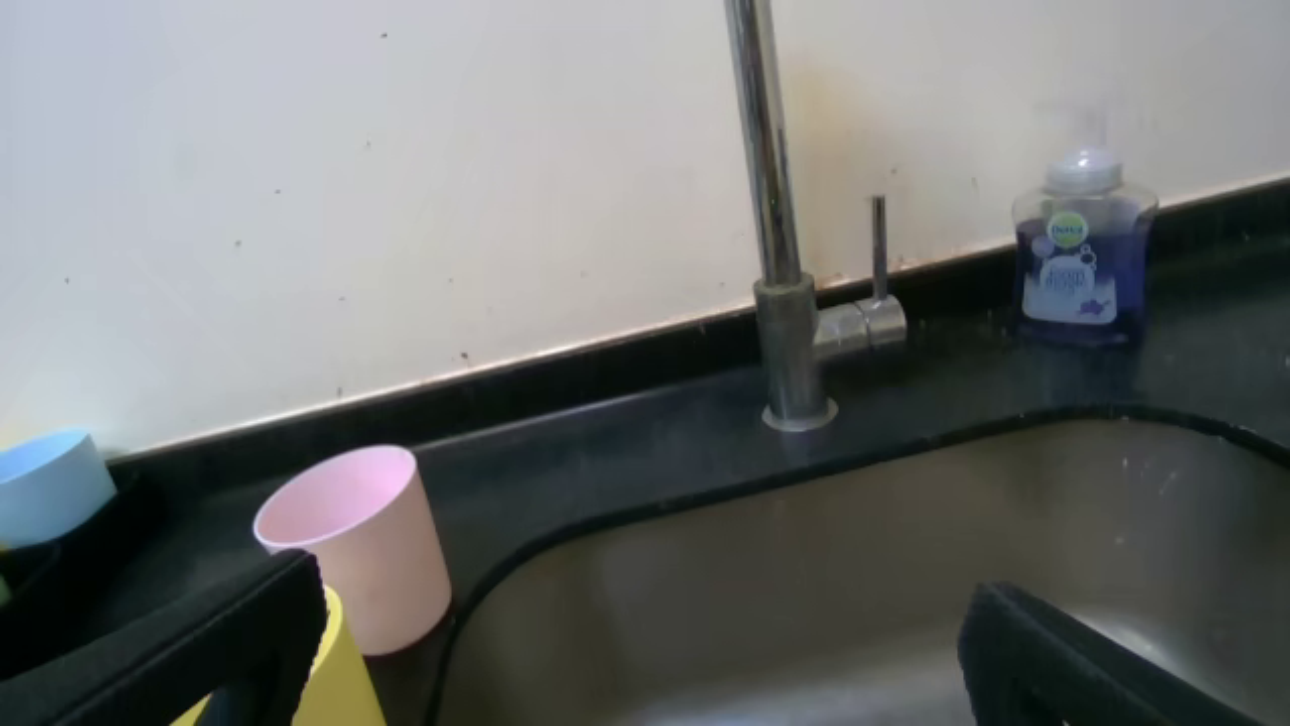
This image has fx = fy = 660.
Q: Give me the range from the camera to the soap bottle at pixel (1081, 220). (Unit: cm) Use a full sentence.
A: The z-distance from the camera to the soap bottle at pixel (1081, 220) is 38.8 centimetres.
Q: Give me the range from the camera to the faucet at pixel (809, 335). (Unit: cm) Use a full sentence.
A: The z-distance from the camera to the faucet at pixel (809, 335) is 37.5 centimetres.
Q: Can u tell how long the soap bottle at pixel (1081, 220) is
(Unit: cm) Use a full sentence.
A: Tip to tip, the soap bottle at pixel (1081, 220) measures about 11.7 centimetres.
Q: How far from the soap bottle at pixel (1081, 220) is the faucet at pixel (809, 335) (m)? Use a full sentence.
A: The vector from the faucet at pixel (809, 335) to the soap bottle at pixel (1081, 220) has a length of 0.179 metres.
